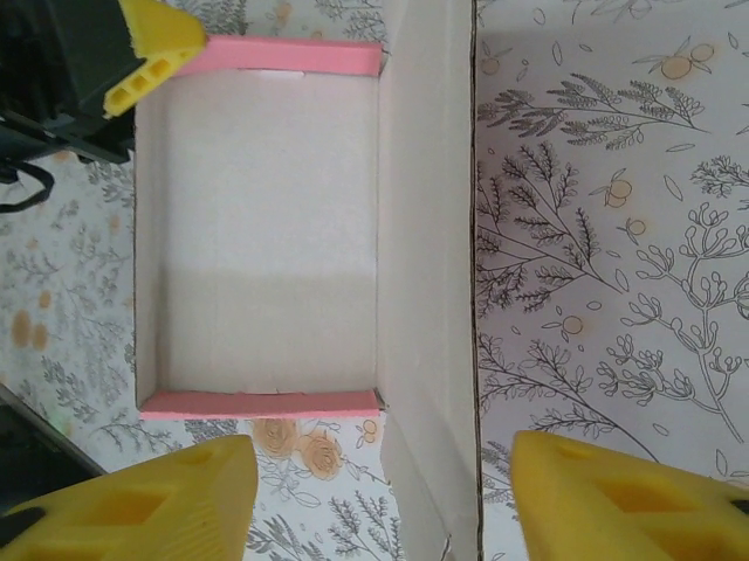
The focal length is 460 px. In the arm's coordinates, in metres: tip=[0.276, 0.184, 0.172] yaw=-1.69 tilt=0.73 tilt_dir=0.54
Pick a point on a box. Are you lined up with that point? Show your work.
Box: pixel (302, 274)
Spot straight below the gripper: (531, 381)
Offset right in the picture ≈ -0.120 m
Offset up in the picture ≈ 0.060 m
Picture right, in the arm's axes = (cos(yaw), sin(yaw)) = (cos(-1.69), sin(-1.69)) = (-0.119, -0.993)
Picture up, in the arm's axes = (-sin(yaw), cos(yaw)) = (0.993, -0.119)
Move = offset right × picture right + offset up × picture up = -0.120 × (-0.119, -0.993) + 0.060 × (0.993, -0.119) = (0.074, 0.112) m
Target = tip + move = (0.276, 0.184) + (0.074, 0.112) = (0.350, 0.296) m
Length of the move = √(0.074² + 0.112²) = 0.134 m
Lined up (within 0.02 m)? 0.134 ≥ 0.02, so no
